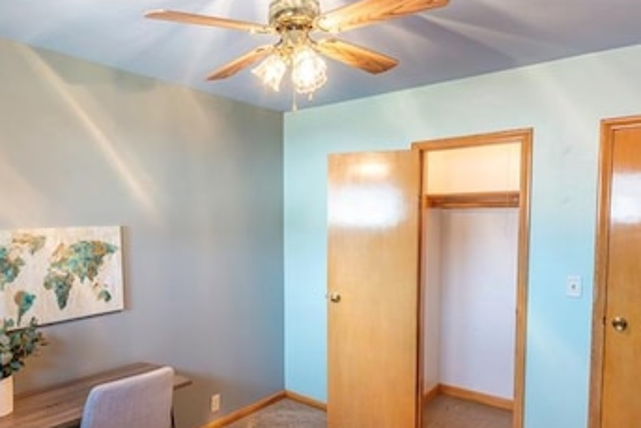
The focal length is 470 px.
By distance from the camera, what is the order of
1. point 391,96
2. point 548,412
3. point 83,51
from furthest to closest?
1. point 391,96
2. point 548,412
3. point 83,51

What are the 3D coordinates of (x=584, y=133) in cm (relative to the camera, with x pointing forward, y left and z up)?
(275, -137, 41)

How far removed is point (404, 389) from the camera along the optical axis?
3192 mm

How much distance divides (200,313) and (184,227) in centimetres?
60

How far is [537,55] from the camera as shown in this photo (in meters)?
2.70

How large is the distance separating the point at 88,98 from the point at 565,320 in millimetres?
2887

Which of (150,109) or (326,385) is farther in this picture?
(326,385)

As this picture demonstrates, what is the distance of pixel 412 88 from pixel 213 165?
4.61ft

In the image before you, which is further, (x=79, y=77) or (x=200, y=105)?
(x=200, y=105)

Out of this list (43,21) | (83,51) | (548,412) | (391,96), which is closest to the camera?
(43,21)

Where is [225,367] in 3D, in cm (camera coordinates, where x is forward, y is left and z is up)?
(329, 71, -111)

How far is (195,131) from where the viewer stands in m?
3.12

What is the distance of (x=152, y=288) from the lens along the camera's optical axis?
280 centimetres

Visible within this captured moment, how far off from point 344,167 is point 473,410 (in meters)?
2.18

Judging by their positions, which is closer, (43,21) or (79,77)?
(43,21)

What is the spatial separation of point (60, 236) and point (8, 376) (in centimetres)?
74

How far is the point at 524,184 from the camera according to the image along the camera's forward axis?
2928 millimetres

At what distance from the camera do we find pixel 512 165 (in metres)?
3.88

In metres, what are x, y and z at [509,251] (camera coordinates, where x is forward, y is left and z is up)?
(3.86, -1.42, -0.31)

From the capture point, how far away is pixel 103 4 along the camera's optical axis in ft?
6.12

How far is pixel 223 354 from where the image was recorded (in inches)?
129

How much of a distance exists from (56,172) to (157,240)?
0.73 m

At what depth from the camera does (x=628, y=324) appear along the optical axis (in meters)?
2.60
